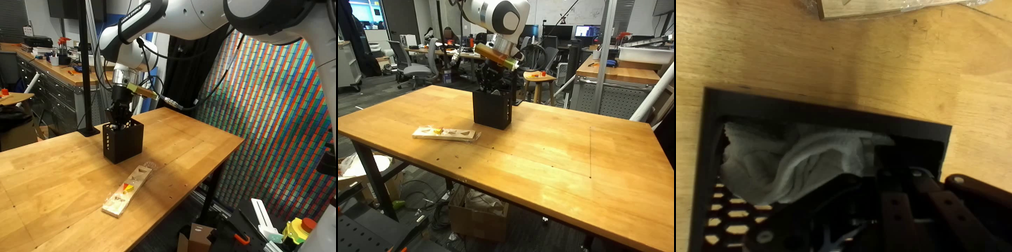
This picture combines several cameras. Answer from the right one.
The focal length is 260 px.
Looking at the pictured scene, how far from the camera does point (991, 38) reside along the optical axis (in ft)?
1.08

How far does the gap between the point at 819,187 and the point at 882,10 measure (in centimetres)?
20.2

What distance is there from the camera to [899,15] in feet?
0.90

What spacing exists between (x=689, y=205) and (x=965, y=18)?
35.7 centimetres

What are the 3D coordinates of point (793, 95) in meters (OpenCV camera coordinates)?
(-0.049, -0.029, 0.249)

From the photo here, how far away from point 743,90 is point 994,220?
21.0 centimetres

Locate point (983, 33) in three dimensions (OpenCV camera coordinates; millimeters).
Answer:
(172, -115, 322)

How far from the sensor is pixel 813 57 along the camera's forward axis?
249 mm

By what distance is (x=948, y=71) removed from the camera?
313 mm

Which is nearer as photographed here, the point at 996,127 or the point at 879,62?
the point at 879,62

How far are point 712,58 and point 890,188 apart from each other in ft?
0.62

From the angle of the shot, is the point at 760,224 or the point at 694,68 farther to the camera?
the point at 694,68

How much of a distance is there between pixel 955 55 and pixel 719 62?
26.0cm

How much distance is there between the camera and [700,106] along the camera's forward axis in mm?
220

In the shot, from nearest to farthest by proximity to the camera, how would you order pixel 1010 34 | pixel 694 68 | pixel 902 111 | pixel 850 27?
pixel 694 68 → pixel 850 27 → pixel 902 111 → pixel 1010 34

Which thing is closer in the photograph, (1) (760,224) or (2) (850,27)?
(1) (760,224)

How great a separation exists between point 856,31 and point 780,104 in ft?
0.56

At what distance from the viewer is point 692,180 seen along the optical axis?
0.752ft

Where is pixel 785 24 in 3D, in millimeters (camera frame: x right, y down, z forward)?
(-54, -93, 234)

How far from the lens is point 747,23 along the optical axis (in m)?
0.22

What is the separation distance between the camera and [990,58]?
0.33 meters

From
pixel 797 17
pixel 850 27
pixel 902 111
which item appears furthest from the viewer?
pixel 902 111

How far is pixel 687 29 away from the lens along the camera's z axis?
207 millimetres
